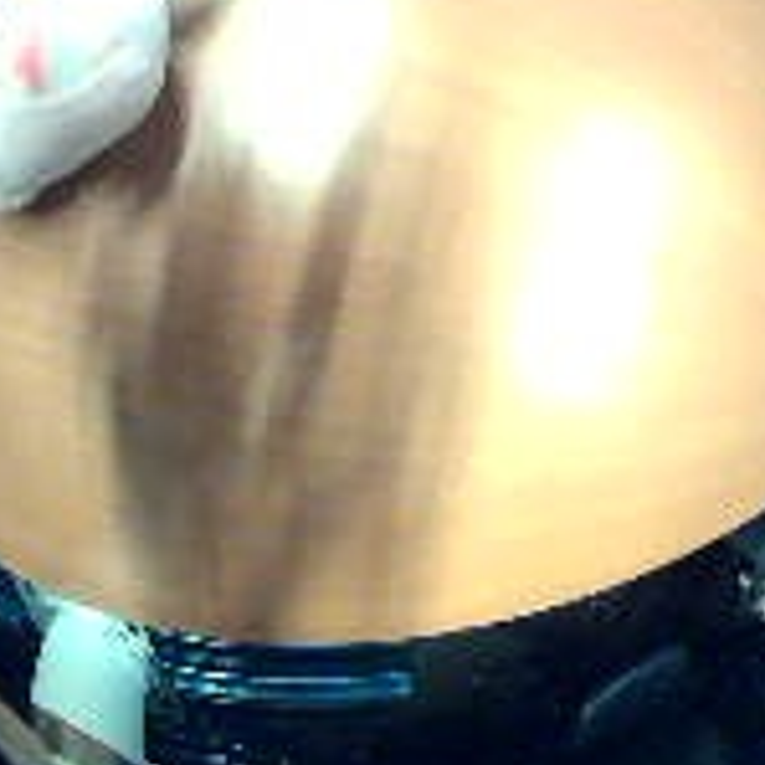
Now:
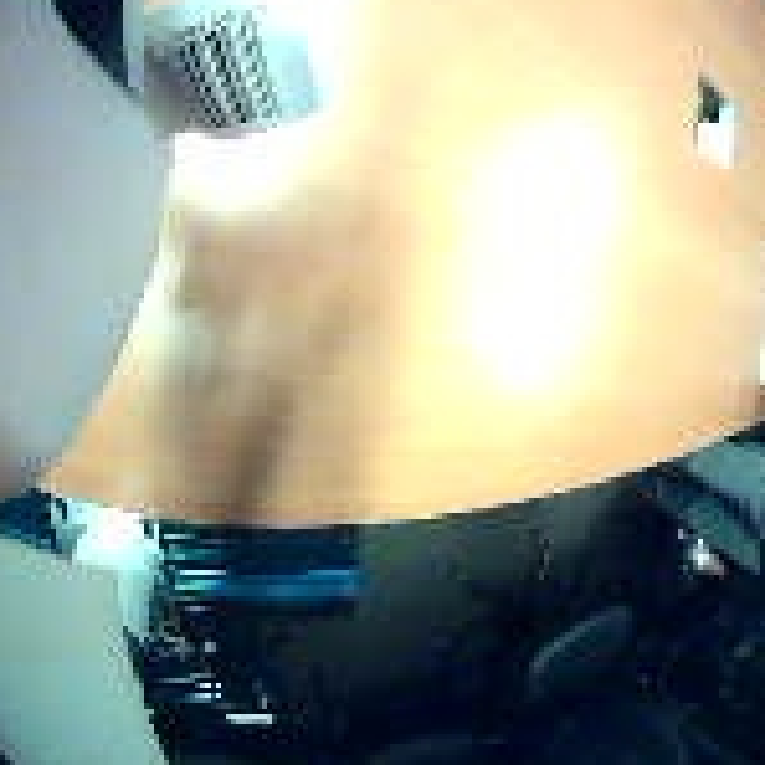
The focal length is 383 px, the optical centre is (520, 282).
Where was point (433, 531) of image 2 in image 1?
hidden
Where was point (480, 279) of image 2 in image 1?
[605, 297]
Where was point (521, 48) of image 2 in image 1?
out of view
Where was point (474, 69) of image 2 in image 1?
[591, 7]
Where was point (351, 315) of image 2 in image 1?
[424, 355]
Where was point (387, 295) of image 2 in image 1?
[479, 322]
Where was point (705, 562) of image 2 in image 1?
out of view
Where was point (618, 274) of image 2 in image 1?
[749, 289]
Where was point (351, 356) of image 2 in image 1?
[422, 419]
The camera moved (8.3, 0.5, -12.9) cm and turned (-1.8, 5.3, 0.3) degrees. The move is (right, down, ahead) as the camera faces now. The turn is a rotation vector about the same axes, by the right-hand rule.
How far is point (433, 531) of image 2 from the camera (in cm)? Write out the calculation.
Match in image 1: hidden, so can't triangulate
Depth by eye ≈ 120.9 cm
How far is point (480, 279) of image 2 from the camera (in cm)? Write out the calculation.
Match in image 1: (605, 297)
Lens distortion: small
With the camera's turn undone = (605, 297) rotated by (1.8, -5.3, -0.3) degrees = (568, 284)
Shift in x = 568 - 480 = 88 px
Pixels from centre = 568 - 520 = 48 px
Depth = (focal length × move right - pixels from centre × move ahead) / shift = (383 × 8.3 - 48 × (-12.9)) / 88 = (3178.9 - (-619.2)) / 88 = 3798.1 / 88 = 43.2 cm
